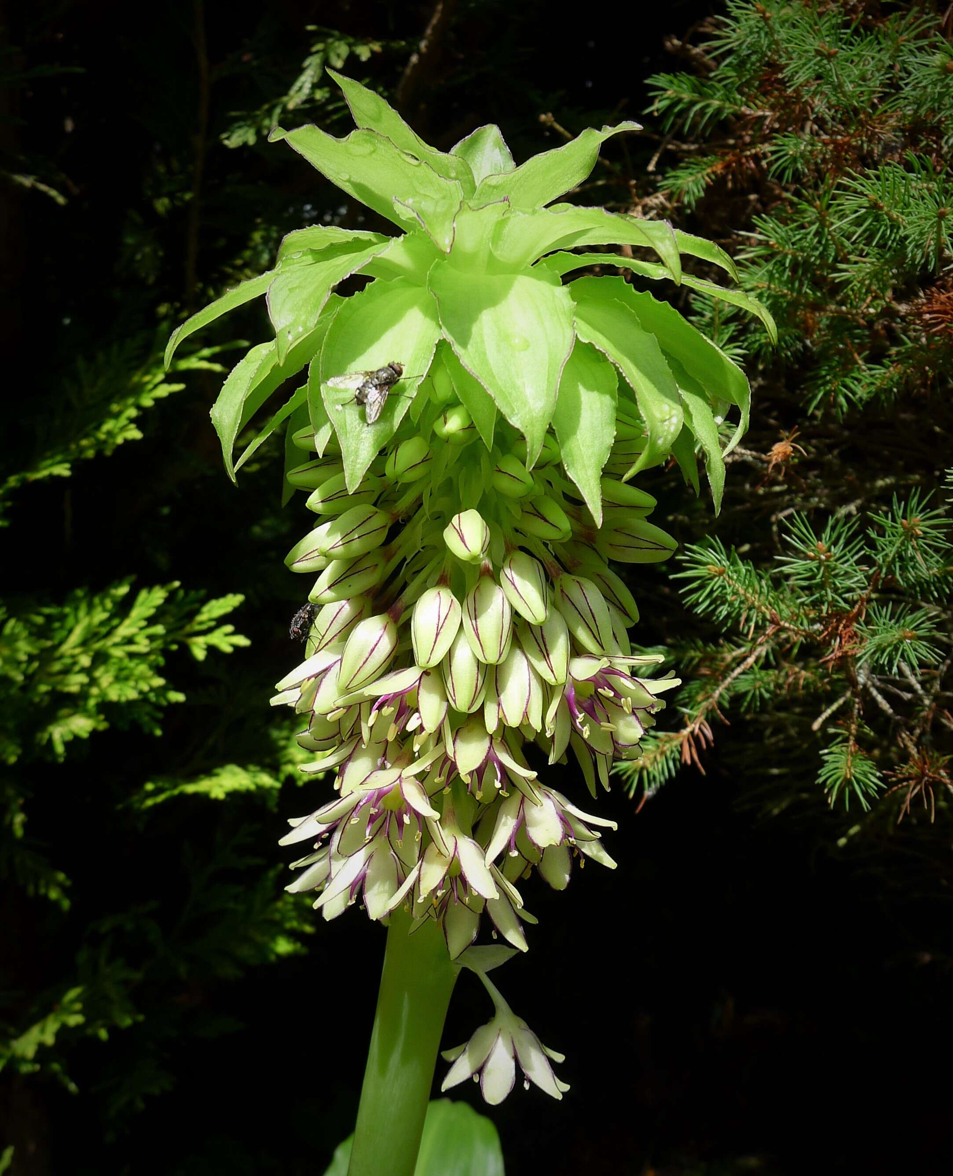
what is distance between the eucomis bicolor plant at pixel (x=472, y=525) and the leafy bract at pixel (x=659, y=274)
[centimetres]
Looks like 4.7 centimetres.
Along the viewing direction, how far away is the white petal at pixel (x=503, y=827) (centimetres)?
18.3 centimetres or so.
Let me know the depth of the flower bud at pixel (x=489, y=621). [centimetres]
Roughly 17.2 centimetres.
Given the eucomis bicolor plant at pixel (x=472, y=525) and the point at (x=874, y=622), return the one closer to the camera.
The eucomis bicolor plant at pixel (x=472, y=525) is nearer.
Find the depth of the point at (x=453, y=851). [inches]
Maybe 7.1 inches.
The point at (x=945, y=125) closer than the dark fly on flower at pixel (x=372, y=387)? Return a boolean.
False
